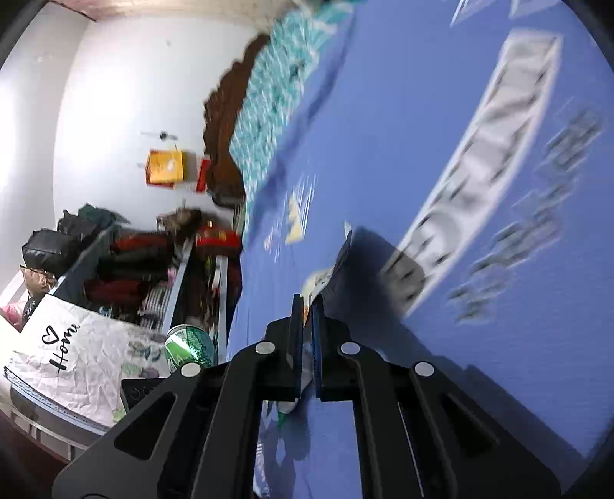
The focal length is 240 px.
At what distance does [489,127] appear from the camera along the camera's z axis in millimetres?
80

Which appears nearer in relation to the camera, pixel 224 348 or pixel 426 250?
pixel 426 250

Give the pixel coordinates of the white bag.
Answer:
(73, 345)

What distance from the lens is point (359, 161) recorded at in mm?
202

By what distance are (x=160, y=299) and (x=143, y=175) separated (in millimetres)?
1343

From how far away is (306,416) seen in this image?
187mm

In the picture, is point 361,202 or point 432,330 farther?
point 361,202

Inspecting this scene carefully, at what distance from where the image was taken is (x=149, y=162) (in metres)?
1.865

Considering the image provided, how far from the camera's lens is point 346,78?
0.893 feet

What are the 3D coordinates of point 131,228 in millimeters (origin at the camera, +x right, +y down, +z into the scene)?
(-1866, -199, 2016)

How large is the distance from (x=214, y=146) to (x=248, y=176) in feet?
4.000

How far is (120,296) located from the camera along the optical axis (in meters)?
1.257

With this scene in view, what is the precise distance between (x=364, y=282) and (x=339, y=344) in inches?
3.09

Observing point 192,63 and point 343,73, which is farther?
point 192,63

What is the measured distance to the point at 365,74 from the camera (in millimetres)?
220

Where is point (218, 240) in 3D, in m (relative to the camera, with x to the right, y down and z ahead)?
(-0.808, -0.063, 2.074)

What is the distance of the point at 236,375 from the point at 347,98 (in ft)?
1.009

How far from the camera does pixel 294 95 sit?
2.460ft

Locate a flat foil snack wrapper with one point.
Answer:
(337, 261)
